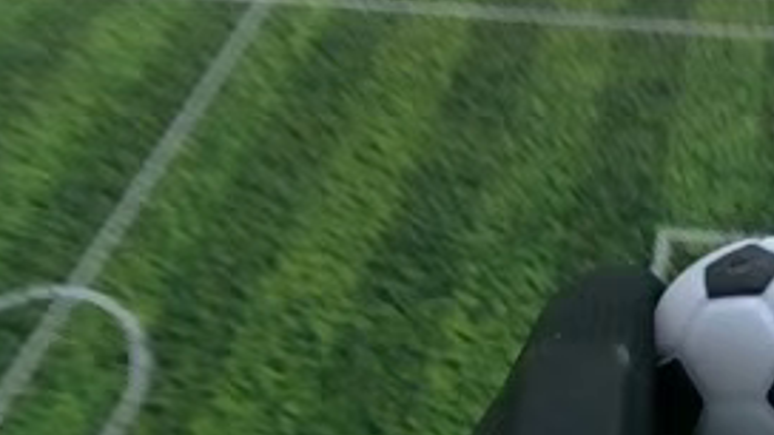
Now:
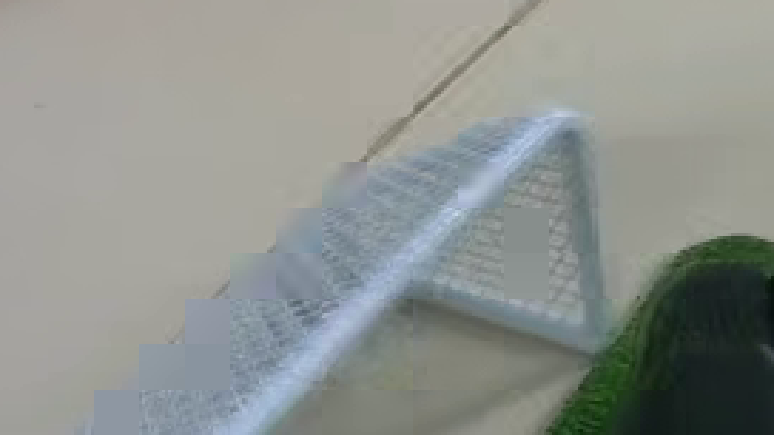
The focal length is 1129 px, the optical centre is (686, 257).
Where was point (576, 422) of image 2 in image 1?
out of view
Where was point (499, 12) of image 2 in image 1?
out of view
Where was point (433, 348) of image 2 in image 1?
out of view
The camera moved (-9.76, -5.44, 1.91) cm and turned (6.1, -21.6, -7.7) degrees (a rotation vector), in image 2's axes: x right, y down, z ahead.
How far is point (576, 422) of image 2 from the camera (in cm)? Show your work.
In image 1: out of view, so can't triangulate
Estimated depth ≈ 21.8 cm
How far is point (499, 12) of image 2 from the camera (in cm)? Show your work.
In image 1: out of view, so can't triangulate
Estimated depth ≈ 37.3 cm
